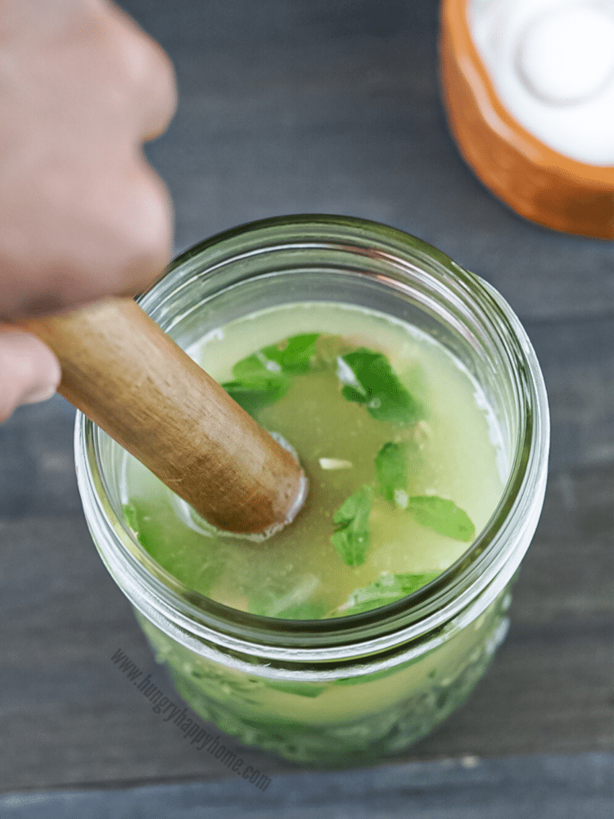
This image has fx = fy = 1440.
breadth of the mason jar rim @ <376, 621> - 8.6 cm
estimated 3D distance, the mason jar rim @ <376, 621> to the floating herb piece @ <384, 592> - 1.7 cm
